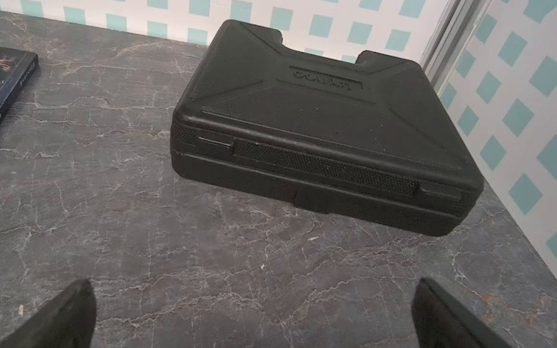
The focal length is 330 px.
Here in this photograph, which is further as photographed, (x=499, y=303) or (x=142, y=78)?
(x=142, y=78)

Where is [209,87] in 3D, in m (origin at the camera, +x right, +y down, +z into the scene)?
(-0.055, -0.063, 0.246)

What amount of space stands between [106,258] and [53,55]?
264 millimetres

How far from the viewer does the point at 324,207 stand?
0.268 m

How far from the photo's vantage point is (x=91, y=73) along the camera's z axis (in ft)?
1.098

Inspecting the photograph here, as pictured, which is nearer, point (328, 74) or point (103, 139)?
point (103, 139)

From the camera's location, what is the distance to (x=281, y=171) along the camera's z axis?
249mm

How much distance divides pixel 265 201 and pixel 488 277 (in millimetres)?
177

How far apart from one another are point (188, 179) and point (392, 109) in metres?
0.183

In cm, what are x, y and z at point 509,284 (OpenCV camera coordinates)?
(17.3, 7.5, 27.6)

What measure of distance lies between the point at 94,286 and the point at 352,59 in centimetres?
45.4

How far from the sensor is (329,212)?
0.272 meters

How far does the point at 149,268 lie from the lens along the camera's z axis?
21.3cm

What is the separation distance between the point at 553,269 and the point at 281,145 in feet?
0.991

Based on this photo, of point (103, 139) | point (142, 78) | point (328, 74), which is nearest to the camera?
point (103, 139)

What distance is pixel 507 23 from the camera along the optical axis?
40.6 cm

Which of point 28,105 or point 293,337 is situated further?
point 28,105

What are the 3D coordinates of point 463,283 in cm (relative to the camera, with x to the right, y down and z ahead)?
(13.4, 7.2, 26.5)

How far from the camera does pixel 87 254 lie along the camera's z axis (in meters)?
0.209

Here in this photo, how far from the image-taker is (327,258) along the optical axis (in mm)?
250

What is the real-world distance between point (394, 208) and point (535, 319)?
4.48 inches

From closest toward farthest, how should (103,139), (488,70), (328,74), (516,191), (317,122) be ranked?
(317,122)
(103,139)
(328,74)
(516,191)
(488,70)

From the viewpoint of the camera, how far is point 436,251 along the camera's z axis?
0.919 ft
